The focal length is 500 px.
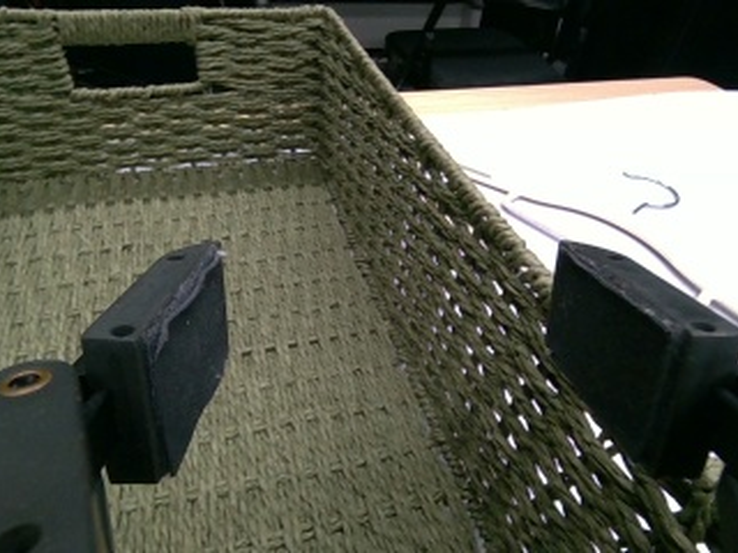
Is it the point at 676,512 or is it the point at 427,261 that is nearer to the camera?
the point at 676,512

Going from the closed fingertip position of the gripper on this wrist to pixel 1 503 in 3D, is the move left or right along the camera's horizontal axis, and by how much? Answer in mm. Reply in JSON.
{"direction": "left", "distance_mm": 44}

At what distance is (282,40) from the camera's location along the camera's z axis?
34.2 cm

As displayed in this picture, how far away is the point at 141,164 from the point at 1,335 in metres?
0.162

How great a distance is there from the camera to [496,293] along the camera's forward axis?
17.7 centimetres

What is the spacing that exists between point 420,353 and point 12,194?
30.3 cm

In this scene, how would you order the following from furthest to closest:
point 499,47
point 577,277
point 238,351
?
point 499,47, point 238,351, point 577,277

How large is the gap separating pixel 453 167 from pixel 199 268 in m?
0.131

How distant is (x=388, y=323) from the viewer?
0.285m

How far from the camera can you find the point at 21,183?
0.348 metres

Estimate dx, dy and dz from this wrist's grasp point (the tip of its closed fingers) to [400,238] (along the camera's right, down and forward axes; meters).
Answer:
(0.008, -0.021, 0.142)

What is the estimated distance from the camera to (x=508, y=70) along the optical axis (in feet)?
3.886

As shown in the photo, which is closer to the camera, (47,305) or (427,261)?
(427,261)

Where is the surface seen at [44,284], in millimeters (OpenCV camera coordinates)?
(-187, 5, 283)

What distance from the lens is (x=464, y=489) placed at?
21.9 centimetres

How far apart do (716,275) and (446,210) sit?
0.270 metres

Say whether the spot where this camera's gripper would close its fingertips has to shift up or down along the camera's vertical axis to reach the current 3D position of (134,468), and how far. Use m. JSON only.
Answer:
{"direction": "down", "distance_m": 0.027}

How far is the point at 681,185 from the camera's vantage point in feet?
1.487

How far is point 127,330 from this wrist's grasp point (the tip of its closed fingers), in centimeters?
5.8

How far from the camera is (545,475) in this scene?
0.527 ft

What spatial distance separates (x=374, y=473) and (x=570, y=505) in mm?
94

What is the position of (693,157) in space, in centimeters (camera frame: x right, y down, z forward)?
(31.8, -11.7, 49.6)

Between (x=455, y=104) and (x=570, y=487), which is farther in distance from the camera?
(x=455, y=104)

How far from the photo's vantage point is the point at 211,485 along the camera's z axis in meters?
0.210

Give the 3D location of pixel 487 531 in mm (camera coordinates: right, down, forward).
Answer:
(48, 103, 203)

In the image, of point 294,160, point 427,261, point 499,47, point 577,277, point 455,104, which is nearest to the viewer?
point 577,277

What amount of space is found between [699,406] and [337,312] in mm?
224
